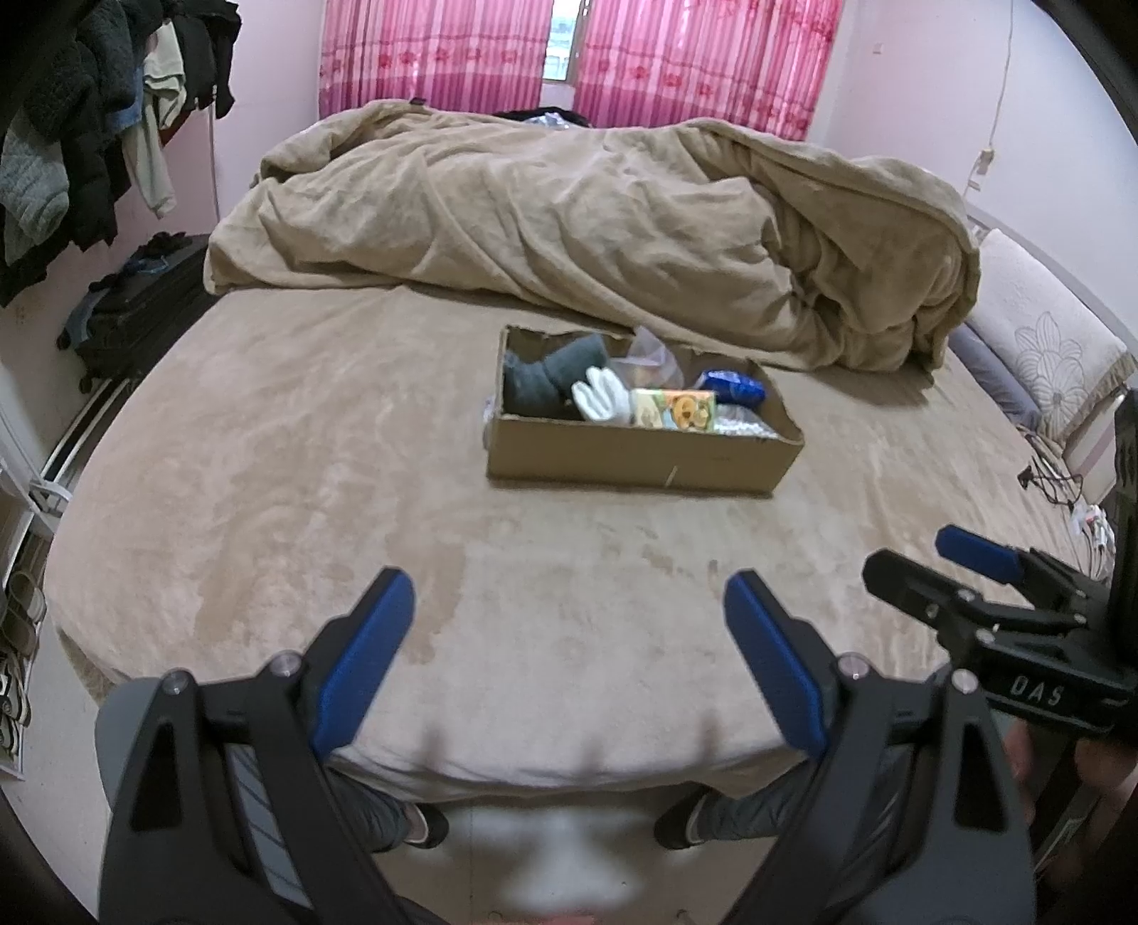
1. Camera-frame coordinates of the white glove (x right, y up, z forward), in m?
(0.026, 0.041, 0.305)
